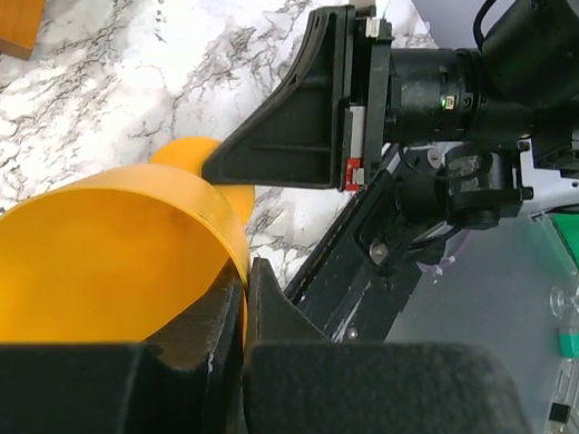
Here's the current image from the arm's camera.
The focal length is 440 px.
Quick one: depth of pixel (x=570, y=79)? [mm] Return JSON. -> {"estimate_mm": 205}
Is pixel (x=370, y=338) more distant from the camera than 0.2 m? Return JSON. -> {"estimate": true}
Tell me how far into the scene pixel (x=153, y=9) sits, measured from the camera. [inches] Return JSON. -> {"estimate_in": 15}
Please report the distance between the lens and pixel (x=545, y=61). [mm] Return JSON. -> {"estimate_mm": 201}
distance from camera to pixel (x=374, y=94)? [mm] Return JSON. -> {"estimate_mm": 231}
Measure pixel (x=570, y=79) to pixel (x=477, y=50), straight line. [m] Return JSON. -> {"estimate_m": 0.06}
